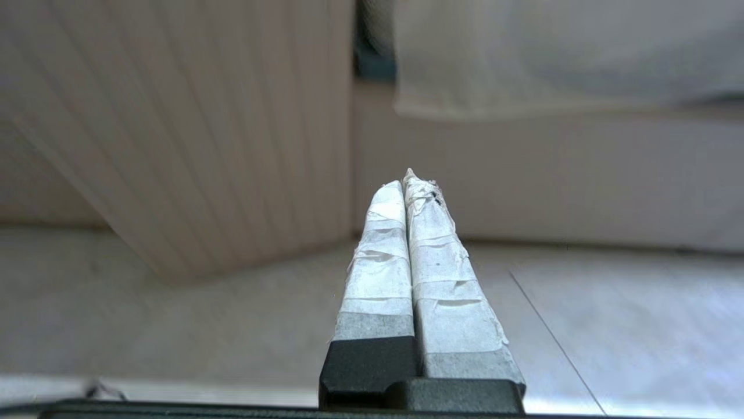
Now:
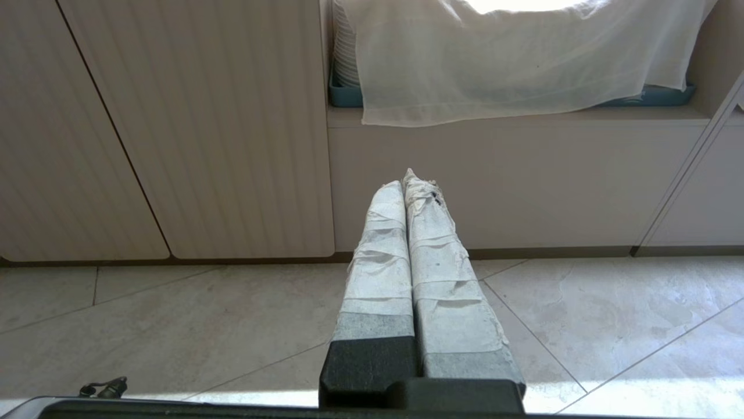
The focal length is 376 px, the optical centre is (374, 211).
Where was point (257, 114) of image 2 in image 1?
[262, 93]
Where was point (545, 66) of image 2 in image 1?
[645, 43]
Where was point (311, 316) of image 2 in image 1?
[323, 303]
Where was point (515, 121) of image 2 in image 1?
[587, 115]
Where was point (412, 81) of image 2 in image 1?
[465, 55]
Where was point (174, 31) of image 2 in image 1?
out of view
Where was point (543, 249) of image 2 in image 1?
[582, 242]
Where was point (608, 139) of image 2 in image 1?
[700, 142]
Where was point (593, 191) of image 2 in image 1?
[658, 193]
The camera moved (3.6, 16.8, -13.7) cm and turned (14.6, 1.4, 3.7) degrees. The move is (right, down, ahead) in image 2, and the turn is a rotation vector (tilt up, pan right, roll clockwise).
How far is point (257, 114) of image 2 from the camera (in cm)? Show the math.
Same point in image 1: (262, 93)
Lens distortion: small
Corrected for the turn = (262, 93) rotated by (-14.6, -1.4, -3.7) degrees = (253, 199)
Parallax in y = 199 - 114 = 85 px
Pixels from centre = 199 - 211 = -12 px
Depth = (focal length * move down - pixels from centre * move ahead) / parallax = (376 * 16.8 - (-12) * (-13.7)) / 85 = (6316.8 - 164.4) / 85 = 6152.4 / 85 = 72.4 cm
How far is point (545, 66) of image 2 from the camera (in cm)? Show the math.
Same point in image 1: (645, 43)
Lens distortion: small
Corrected for the turn = (645, 43) rotated by (-14.6, -1.4, -3.7) degrees = (603, 135)
Parallax in y = 135 - 66 = 69 px
Pixels from centre = 135 - 211 = -76 px
Depth = (focal length * move down - pixels from centre * move ahead) / parallax = (376 * 16.8 - (-76) * (-13.7)) / 69 = (6316.8 - 1041.2) / 69 = 5275.6 / 69 = 76.5 cm
